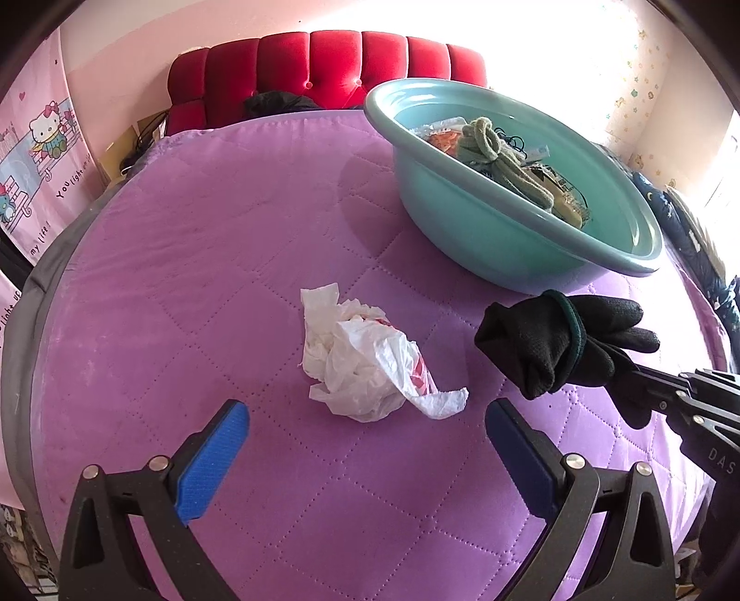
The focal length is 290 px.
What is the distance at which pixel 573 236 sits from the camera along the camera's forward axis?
97mm

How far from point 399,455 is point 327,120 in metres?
0.389

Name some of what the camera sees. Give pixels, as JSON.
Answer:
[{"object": "crumpled white plastic bag", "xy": [366, 361]}]

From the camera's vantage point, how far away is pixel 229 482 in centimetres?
12.1

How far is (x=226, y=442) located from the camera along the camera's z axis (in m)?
0.087

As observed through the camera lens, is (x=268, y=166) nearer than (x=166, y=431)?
No

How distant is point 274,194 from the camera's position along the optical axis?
0.740ft

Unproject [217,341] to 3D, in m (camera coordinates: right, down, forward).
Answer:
(-0.090, 0.013, 0.157)

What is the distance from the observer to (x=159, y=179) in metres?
0.230

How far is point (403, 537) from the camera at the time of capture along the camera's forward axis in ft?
0.382

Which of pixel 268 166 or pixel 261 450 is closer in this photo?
pixel 261 450

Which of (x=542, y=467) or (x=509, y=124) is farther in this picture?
(x=509, y=124)

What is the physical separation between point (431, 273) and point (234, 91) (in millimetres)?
1015

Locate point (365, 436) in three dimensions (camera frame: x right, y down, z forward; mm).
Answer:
(0, 62, 142)

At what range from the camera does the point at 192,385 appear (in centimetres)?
14.2

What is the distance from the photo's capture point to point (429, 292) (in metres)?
0.191

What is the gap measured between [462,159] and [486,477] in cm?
20.4

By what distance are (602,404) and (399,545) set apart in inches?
7.10
